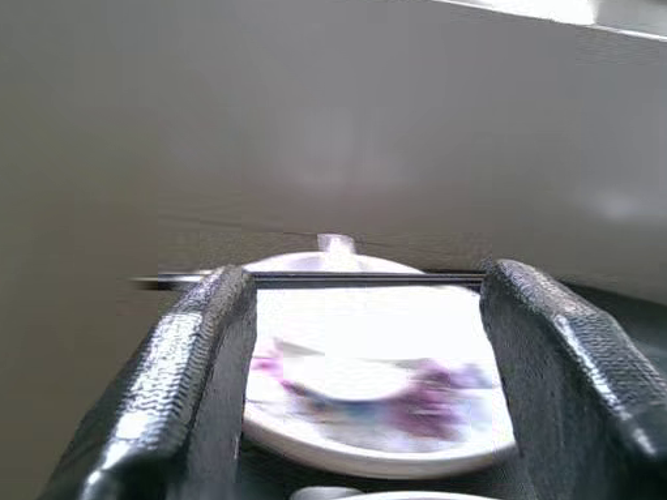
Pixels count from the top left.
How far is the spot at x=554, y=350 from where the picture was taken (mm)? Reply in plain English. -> In this image, the depth of the spot at x=554, y=350 is roughly 71 mm.
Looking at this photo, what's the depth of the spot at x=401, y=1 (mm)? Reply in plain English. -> The spot at x=401, y=1 is at a depth of 488 mm.
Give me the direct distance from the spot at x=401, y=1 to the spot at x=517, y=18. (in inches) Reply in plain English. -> The Euclidean distance from the spot at x=401, y=1 to the spot at x=517, y=18 measures 4.4 in.
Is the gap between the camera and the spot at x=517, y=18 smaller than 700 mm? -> Yes
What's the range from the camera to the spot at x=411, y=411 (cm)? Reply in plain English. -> The spot at x=411, y=411 lies at roughly 29.5 cm from the camera.
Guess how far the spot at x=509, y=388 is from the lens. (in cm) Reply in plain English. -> Seen from the camera, the spot at x=509, y=388 lies at a depth of 9.0 cm.
